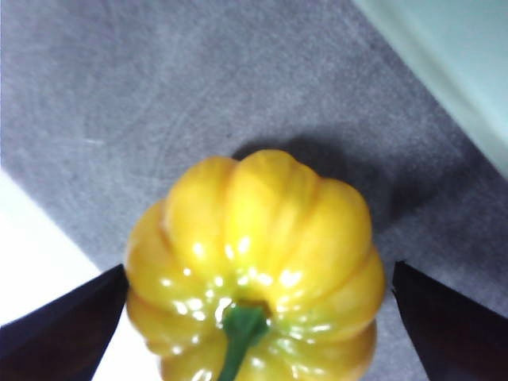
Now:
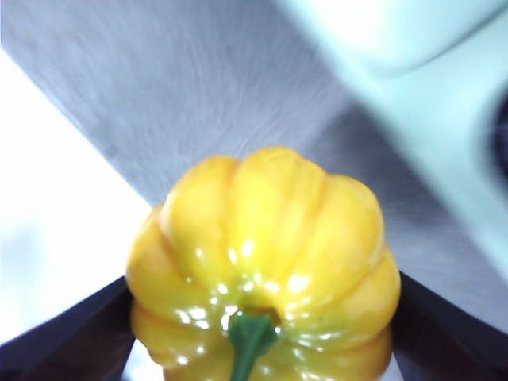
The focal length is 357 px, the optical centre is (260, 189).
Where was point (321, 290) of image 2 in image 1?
moved
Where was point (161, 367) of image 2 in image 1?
moved
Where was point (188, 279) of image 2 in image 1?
moved
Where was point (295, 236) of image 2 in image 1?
moved
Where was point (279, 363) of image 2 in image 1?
moved
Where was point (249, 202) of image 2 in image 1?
moved
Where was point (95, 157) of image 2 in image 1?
out of view
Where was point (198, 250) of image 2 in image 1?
moved
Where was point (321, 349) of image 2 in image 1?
moved
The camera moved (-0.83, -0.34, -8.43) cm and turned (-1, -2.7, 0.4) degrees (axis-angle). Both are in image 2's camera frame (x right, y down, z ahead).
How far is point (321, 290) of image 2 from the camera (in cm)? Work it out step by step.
Match in image 1: it moved, so can't triangulate
Depth by eye ≈ 8.4 cm
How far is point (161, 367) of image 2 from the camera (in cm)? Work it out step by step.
Match in image 1: it moved, so can't triangulate
Depth by eye ≈ 9.6 cm
